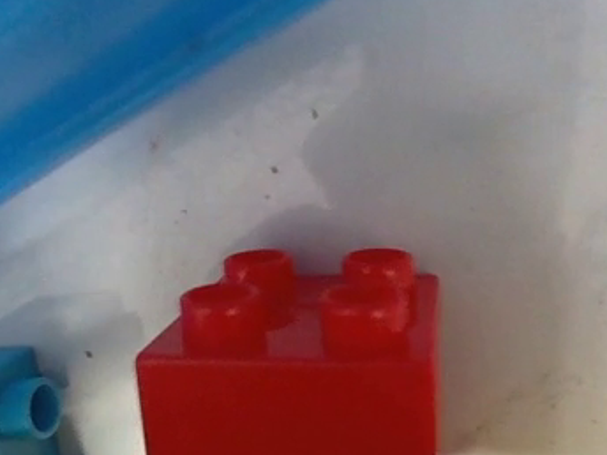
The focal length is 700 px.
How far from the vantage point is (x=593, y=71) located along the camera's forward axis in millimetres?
86

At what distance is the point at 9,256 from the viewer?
10.9 centimetres

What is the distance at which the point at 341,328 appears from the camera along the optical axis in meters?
0.073

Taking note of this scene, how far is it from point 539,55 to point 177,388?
0.195 feet

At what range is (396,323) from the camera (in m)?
0.073

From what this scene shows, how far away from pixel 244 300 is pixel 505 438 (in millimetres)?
47

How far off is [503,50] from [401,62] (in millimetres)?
13

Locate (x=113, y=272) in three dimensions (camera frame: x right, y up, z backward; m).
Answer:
(-0.029, -0.007, -0.106)

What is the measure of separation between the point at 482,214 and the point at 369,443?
0.118 feet

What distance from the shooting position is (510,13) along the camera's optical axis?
0.285 feet

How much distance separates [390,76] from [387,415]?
4.4 cm

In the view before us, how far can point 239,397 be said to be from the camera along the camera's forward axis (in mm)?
74

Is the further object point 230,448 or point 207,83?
point 207,83

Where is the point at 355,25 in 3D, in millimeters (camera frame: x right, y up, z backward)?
(7, 26, -91)

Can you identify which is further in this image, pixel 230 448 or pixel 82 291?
pixel 82 291

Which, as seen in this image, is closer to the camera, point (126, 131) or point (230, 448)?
point (230, 448)

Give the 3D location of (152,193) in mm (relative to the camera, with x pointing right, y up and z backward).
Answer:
(-22, 5, -102)

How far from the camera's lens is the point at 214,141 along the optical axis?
98mm

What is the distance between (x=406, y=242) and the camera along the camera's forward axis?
96 mm

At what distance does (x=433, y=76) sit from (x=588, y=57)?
1.9 centimetres

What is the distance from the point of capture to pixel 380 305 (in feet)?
0.238
